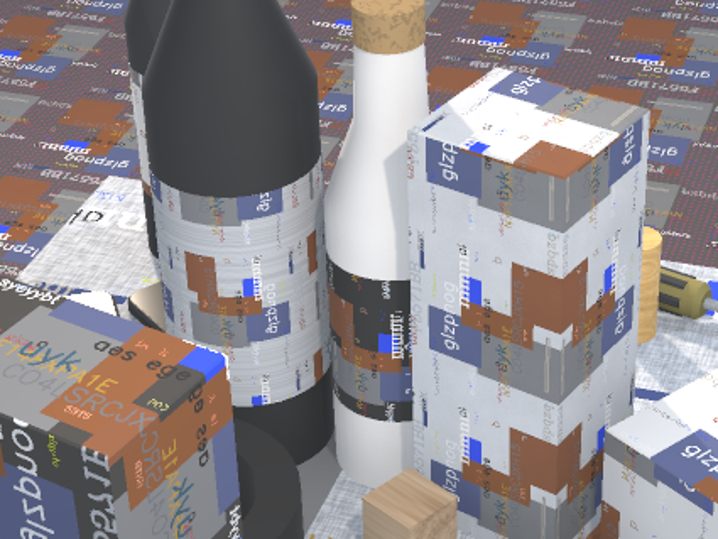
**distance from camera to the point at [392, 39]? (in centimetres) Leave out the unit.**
74.8

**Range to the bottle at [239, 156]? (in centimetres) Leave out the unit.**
77.7

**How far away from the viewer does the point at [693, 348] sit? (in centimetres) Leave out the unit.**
94.2

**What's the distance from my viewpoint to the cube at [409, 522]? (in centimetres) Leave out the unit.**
79.3

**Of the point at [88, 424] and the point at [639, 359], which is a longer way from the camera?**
point at [639, 359]

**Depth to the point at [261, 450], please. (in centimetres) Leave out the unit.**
80.6

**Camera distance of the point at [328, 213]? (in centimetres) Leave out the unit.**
79.7

